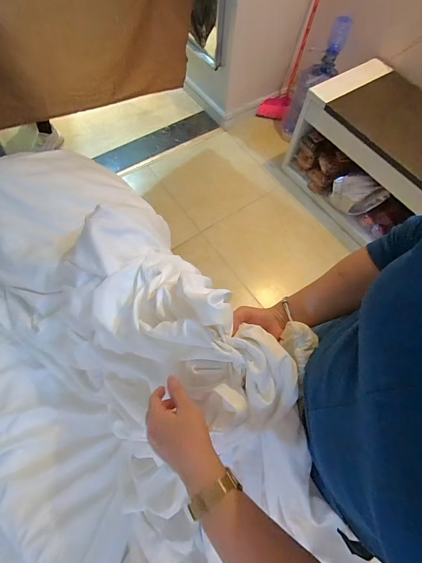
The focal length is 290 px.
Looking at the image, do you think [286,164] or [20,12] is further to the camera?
[286,164]

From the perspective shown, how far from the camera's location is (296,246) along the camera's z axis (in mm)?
1620

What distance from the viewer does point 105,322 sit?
1.924 feet

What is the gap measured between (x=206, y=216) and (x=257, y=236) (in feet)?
1.081

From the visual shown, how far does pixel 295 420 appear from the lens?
0.431m

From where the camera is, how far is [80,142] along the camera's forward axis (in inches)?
74.87

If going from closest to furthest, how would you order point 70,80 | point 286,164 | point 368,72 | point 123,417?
1. point 123,417
2. point 70,80
3. point 368,72
4. point 286,164

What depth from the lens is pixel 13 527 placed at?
1.961 feet

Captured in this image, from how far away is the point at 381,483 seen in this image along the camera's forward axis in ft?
0.705

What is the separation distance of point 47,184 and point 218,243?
926 mm

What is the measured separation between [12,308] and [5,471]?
0.378 meters

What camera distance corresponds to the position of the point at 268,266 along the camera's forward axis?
158.4 centimetres

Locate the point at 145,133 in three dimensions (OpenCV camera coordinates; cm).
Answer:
(-45.2, -101.4, 200.8)

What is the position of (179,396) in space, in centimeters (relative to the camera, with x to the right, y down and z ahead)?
(-4.1, 15.2, 38.5)

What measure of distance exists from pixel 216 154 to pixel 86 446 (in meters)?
1.766

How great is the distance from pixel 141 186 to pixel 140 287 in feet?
4.697

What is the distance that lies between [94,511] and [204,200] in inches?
60.46

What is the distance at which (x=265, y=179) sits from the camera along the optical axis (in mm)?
1900

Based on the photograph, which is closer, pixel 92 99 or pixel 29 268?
pixel 29 268

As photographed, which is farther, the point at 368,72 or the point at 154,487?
the point at 368,72

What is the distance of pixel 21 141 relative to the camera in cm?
177.5

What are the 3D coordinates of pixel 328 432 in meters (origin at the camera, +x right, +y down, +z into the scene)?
(0.122, 0.157, 0.304)

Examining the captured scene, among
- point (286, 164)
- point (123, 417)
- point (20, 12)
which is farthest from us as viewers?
point (286, 164)
